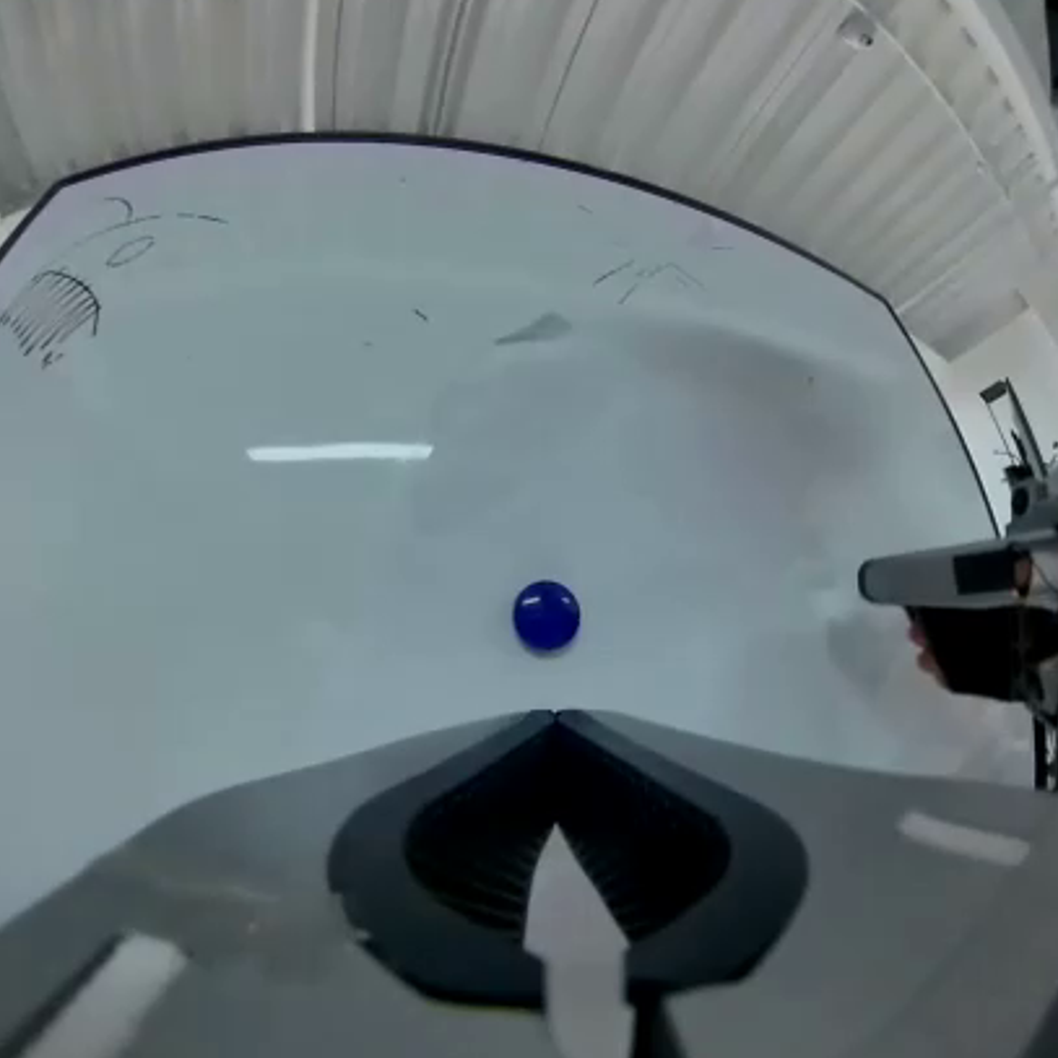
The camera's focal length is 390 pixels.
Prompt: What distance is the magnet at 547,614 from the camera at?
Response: Approximately 160 mm.

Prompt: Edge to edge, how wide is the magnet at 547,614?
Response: Approximately 27 mm.

